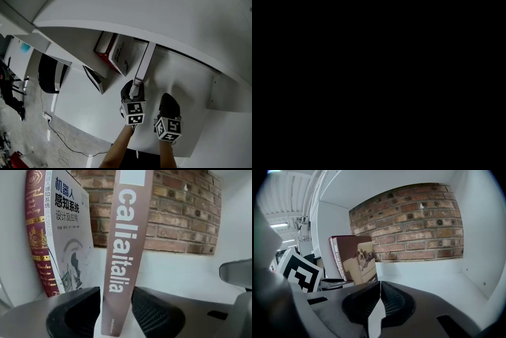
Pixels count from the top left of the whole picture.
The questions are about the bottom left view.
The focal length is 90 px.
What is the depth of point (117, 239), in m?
0.075
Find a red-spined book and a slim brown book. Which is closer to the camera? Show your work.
Red-spined book: at (39, 232), depth ~ 11.2 cm
Slim brown book: at (122, 238), depth ~ 7.5 cm
Compare the depths: 7.5 < 11.2
Closer: slim brown book
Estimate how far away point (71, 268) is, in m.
0.154
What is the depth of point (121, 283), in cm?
8.2
